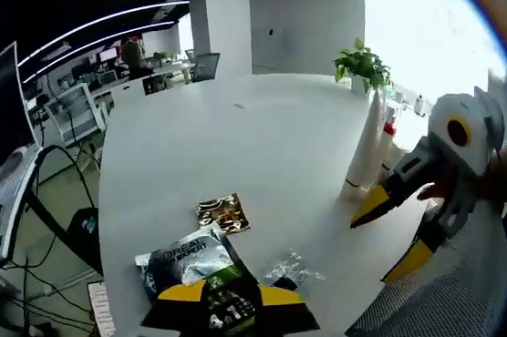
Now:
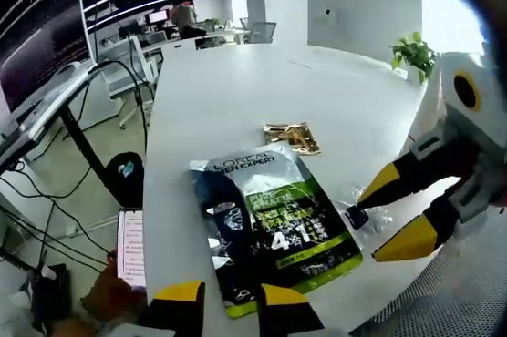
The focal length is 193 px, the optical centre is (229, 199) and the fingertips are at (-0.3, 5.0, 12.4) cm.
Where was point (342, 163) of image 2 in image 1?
[271, 233]
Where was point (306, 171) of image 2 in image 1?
[234, 254]
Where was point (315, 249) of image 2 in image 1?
[246, 323]
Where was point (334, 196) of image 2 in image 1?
[260, 273]
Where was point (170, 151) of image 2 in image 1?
[117, 244]
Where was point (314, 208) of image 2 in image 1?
[241, 288]
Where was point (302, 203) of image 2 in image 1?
[231, 286]
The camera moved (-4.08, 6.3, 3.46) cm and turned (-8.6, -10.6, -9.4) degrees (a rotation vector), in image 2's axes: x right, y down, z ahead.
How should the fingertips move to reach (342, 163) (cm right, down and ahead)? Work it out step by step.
Match in image 1: (271, 233)
Lens distortion: too large to triangulate
Estimated depth ≈ 19.7 cm
Right of the camera ≈ 13.4 cm
Down from the camera ≈ -4.3 cm
Offset = (right, down, depth) − fingertips = (13.4, -4.3, 19.7) − (-0.3, 5.0, 12.4) = (13.7, -9.3, 7.3) cm
If I closed now, would that point be between the fingertips? no
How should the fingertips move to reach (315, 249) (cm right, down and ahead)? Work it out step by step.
Match in image 1: (246, 323)
Lens distortion: too large to triangulate
Estimated depth ≈ 14.2 cm
Right of the camera ≈ 7.0 cm
Down from the camera ≈ 4.0 cm
Offset = (right, down, depth) − fingertips = (7.0, 4.0, 14.2) − (-0.3, 5.0, 12.4) = (7.3, -1.0, 1.8) cm
If I closed now, would that point be between the fingertips? no
